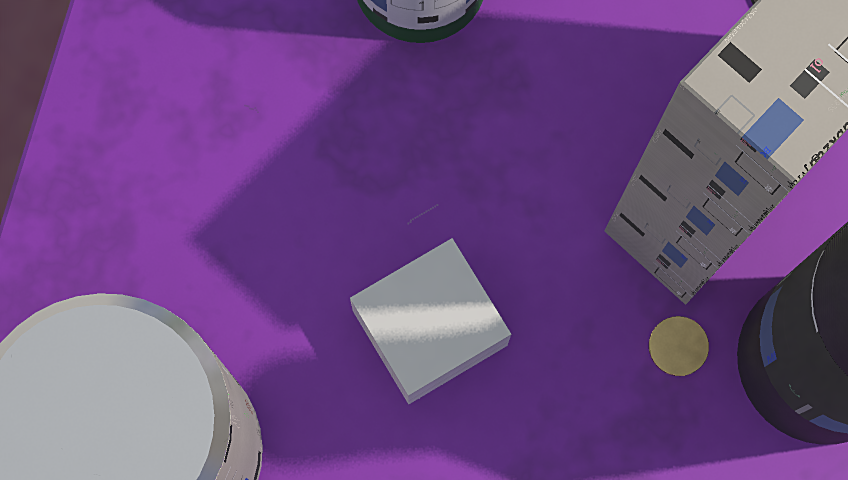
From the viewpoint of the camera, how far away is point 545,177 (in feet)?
1.970

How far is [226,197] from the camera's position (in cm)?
59.8

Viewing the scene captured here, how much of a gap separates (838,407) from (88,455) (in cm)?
22.2

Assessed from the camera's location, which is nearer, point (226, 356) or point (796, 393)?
point (796, 393)

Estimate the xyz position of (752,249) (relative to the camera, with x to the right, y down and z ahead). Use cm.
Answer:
(11.7, 0.3, 59.5)

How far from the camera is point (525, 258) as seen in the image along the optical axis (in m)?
0.594

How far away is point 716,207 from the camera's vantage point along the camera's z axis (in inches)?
18.89

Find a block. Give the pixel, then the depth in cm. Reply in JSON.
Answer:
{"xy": [430, 321], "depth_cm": 56.2}

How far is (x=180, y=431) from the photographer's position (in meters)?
0.471

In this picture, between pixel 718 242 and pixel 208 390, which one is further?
pixel 718 242

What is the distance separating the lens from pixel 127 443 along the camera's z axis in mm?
470

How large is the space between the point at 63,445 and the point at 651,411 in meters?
0.213

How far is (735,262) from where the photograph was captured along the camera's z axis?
0.594 metres

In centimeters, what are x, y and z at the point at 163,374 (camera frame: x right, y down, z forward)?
(-7.4, 3.8, 47.4)

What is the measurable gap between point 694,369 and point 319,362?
0.131 m

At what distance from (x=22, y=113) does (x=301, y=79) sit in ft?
2.619

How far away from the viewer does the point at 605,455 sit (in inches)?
22.82

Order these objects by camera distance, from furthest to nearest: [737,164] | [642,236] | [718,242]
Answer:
[642,236] → [718,242] → [737,164]
